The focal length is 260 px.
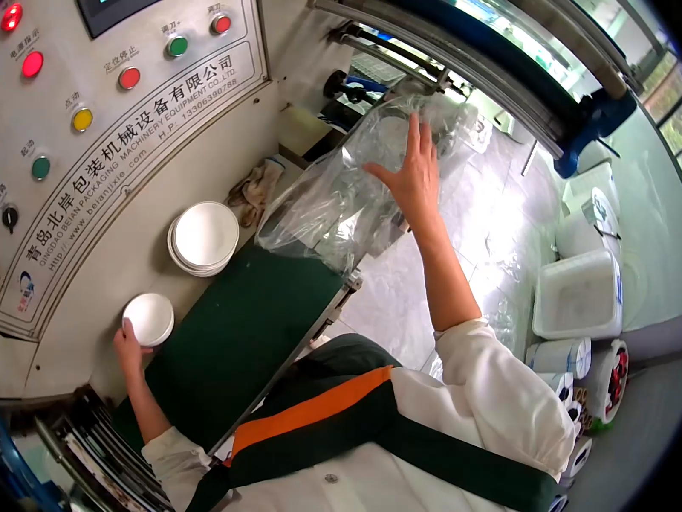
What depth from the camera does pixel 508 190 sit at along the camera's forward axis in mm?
1819

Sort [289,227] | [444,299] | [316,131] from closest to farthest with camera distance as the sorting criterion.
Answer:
[444,299] < [289,227] < [316,131]

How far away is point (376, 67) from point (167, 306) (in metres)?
2.098

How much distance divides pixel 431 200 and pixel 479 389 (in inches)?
9.82

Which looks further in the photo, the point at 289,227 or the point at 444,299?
the point at 289,227

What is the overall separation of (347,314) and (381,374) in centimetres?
112.1

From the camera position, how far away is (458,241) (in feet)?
5.167

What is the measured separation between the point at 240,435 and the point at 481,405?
0.887 ft

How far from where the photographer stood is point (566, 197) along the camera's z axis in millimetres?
1843

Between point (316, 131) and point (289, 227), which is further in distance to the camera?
point (316, 131)

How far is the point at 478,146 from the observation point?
1.424 metres

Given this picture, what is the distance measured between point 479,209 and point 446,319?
162.8cm

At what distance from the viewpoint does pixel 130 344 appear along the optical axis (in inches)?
13.16

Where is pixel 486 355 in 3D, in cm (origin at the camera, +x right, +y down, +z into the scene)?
(16.5, 11.3, 24.8)

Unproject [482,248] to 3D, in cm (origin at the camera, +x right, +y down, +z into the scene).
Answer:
(96.1, -4.0, 160.0)

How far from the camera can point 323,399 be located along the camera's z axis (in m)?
0.263

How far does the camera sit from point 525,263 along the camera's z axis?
63.29 inches

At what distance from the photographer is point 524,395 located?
157 mm

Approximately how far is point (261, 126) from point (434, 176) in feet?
1.160

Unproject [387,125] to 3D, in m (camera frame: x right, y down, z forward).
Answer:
(0.114, -0.305, 0.559)

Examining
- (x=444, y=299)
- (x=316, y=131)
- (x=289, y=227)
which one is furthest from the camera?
(x=316, y=131)

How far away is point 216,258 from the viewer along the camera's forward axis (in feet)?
1.422
